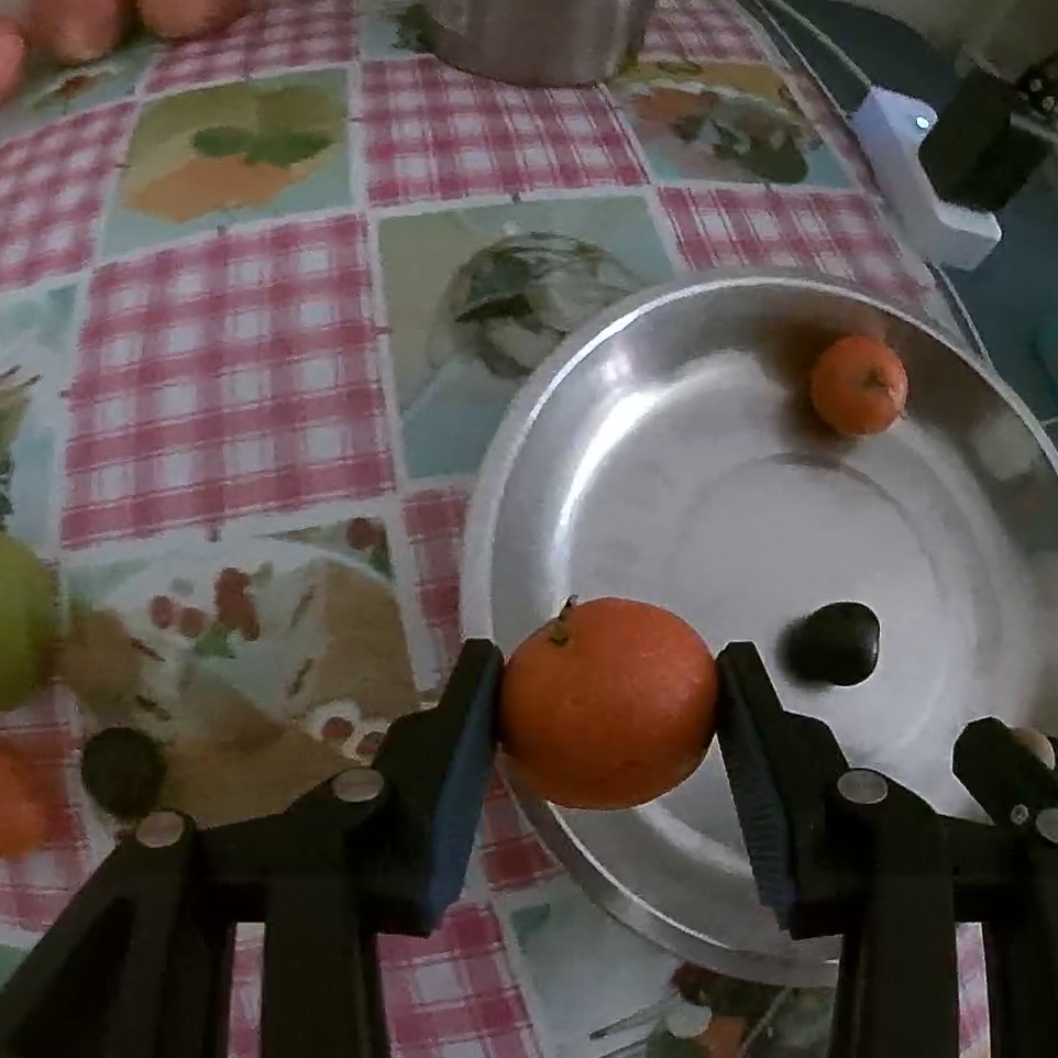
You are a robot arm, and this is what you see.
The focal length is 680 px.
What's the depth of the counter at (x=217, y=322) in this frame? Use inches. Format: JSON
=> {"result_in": 8.5}
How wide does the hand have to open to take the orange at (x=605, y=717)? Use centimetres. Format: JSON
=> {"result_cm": 3.5}
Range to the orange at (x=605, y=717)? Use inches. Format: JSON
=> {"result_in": 4.0}
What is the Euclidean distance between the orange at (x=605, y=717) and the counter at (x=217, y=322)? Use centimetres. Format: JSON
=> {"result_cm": 20.7}
